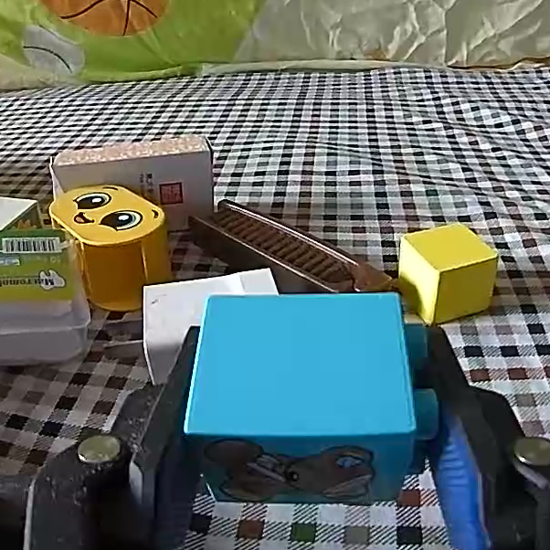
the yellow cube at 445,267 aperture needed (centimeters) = 4
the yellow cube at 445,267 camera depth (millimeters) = 195
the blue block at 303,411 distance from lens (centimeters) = 9
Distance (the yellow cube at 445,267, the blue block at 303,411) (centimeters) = 12
